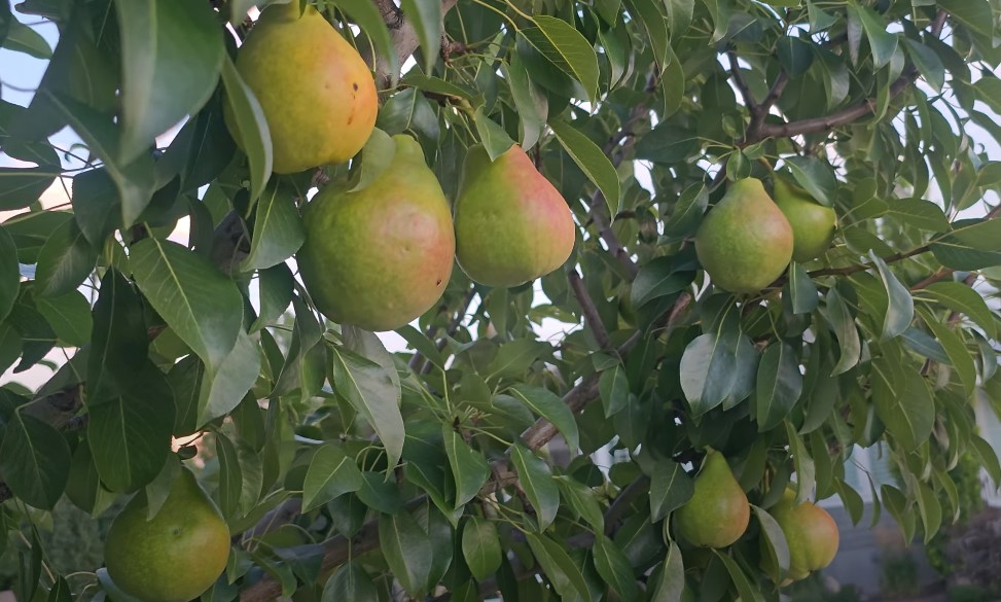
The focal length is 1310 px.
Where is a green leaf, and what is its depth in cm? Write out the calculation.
Pixel: (249, 128)
Edge pixels: (227, 58), (263, 189)
Size in the image = √((263 - 227)² + (189 - 58)²) = 136 px
True size ≈ 5.8 cm
Distance = focal length × true size / size in the image = 1310 × 5.8 / 136 = 55.9 cm
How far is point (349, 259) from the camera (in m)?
0.689
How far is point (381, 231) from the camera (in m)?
0.693
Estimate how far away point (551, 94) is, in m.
0.846
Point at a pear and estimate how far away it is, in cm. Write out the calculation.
Pixel: (379, 246)
Edge pixels: (337, 322), (422, 151)
Size in the image = √((422 - 337)² + (322 - 151)²) = 191 px
True size ≈ 10.2 cm
Distance = focal length × true size / size in the image = 1310 × 10.2 / 191 = 70.0 cm
